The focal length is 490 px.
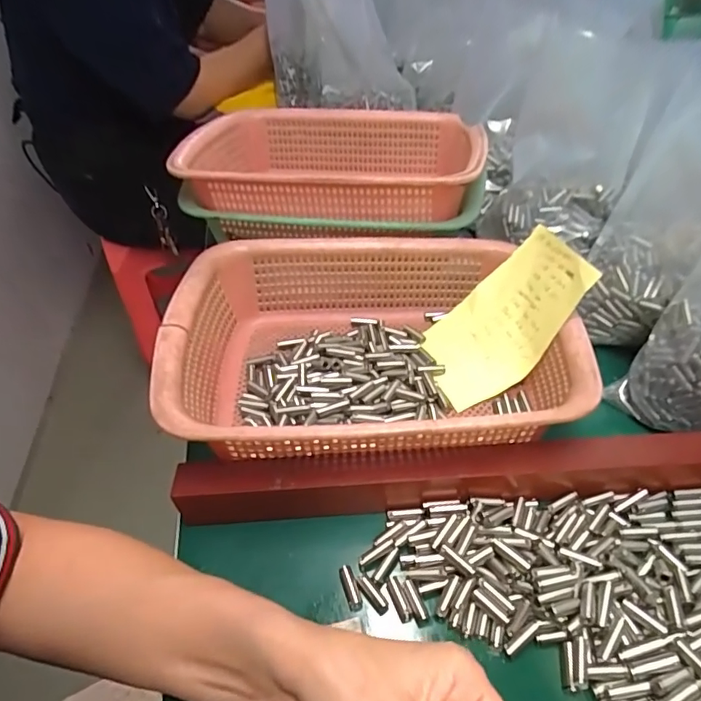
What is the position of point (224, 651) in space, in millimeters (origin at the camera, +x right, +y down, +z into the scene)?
(-58, 140, 222)

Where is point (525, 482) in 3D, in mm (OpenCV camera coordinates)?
(120, 90, 319)

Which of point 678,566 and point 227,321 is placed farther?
point 227,321

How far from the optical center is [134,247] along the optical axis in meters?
1.189

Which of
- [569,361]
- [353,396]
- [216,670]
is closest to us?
[216,670]

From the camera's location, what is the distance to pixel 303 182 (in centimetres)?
44.6

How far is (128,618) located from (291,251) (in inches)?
11.96

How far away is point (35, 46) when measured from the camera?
2.968 ft

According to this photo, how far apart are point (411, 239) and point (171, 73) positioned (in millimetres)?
664

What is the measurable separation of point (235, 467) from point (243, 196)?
0.261 meters

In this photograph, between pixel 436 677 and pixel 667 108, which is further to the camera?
pixel 667 108

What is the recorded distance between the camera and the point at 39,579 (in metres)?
0.269

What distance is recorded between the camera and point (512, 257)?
1.424 ft

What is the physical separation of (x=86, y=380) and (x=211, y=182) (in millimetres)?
1182

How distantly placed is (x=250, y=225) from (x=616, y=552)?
407mm

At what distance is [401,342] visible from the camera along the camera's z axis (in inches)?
17.47

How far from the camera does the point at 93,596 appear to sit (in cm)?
25.3

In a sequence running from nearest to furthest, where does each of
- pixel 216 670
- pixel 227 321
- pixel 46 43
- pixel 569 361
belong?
pixel 216 670
pixel 569 361
pixel 227 321
pixel 46 43

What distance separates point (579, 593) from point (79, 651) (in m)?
0.275

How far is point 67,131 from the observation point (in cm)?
101.8

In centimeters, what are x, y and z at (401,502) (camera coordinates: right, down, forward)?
(3.6, 10.5, 32.8)

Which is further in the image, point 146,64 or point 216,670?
point 146,64

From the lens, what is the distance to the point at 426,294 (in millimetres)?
475
